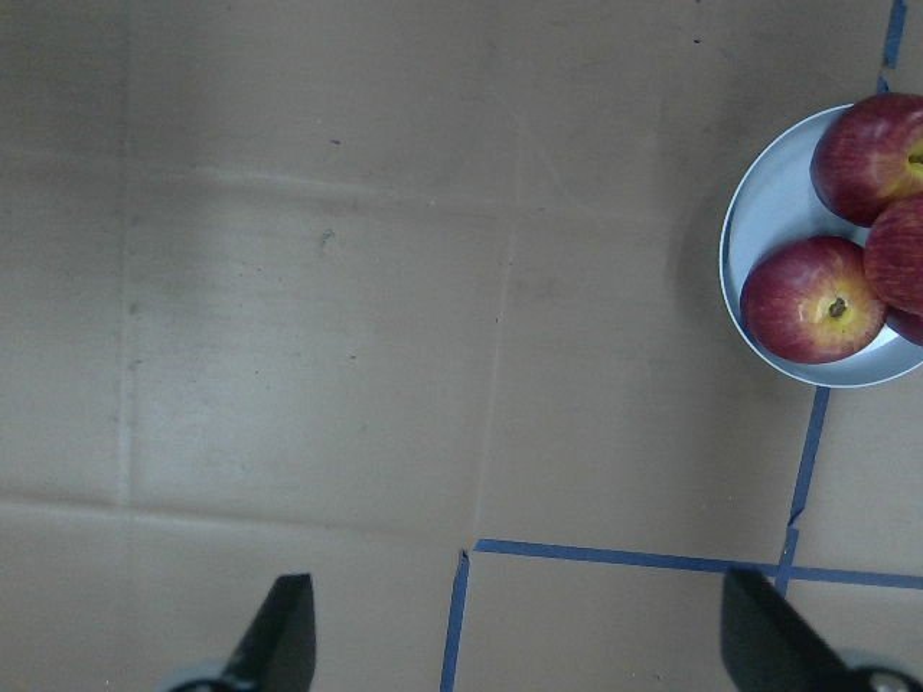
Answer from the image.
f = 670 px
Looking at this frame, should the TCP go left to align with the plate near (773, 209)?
no
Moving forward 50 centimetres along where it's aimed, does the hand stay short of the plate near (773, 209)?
no
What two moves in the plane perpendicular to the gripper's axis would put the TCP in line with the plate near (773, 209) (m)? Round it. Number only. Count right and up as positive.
0.19, 0.12
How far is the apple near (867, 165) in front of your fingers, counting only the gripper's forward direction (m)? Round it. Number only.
0.23
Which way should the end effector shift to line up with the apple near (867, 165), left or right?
right
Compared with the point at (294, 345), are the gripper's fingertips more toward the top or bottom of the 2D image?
bottom
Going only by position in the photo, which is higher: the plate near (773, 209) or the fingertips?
the plate near (773, 209)
